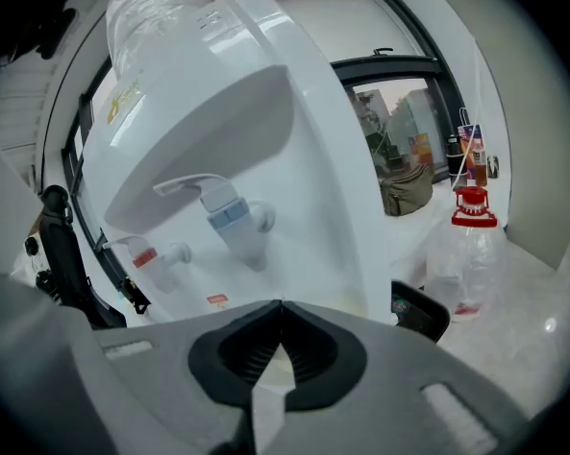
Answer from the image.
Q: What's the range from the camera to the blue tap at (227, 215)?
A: about 0.075 metres
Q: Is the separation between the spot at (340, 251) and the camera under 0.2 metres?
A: yes
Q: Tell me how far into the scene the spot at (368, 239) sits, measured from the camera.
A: about 0.096 metres
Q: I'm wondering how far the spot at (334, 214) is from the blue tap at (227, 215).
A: about 0.074 metres
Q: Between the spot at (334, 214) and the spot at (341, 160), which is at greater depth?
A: the spot at (334, 214)
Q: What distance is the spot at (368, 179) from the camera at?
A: about 0.083 metres
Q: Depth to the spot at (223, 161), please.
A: about 0.103 metres
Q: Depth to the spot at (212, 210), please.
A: about 0.073 metres
